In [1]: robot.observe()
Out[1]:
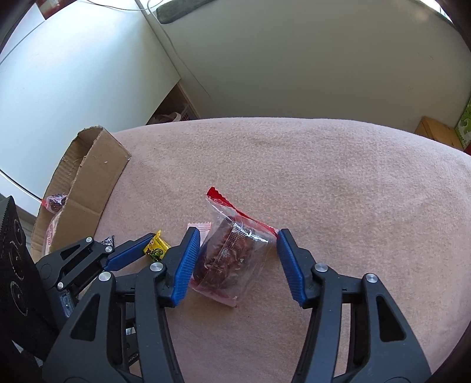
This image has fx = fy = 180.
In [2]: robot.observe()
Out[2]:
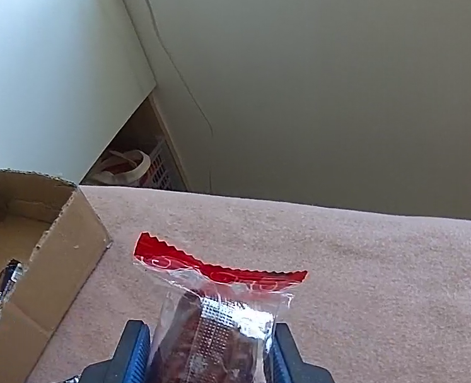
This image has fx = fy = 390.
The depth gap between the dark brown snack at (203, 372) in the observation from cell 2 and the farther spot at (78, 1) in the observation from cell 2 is 45.5 centimetres.
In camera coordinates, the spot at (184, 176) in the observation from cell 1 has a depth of 17.9 centimetres.
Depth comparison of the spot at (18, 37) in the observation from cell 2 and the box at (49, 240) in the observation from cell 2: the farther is the spot at (18, 37) in the observation from cell 2.
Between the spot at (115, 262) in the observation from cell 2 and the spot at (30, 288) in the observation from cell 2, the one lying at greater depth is the spot at (115, 262) in the observation from cell 2.
